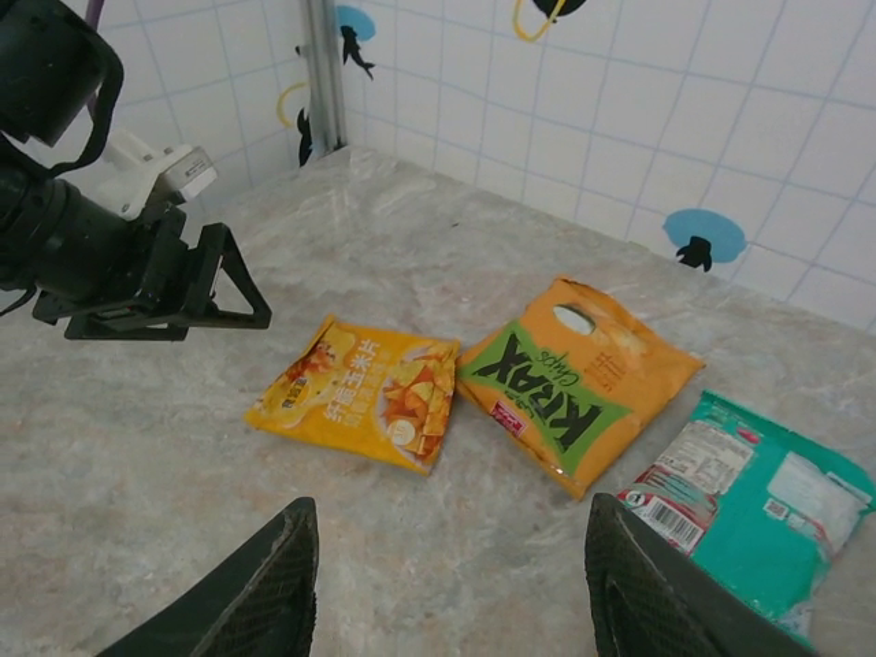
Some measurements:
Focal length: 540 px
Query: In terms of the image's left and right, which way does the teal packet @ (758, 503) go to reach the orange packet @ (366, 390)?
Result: left
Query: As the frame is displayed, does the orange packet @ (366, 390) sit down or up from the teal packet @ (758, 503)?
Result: up
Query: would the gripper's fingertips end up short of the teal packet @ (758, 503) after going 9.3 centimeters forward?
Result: yep
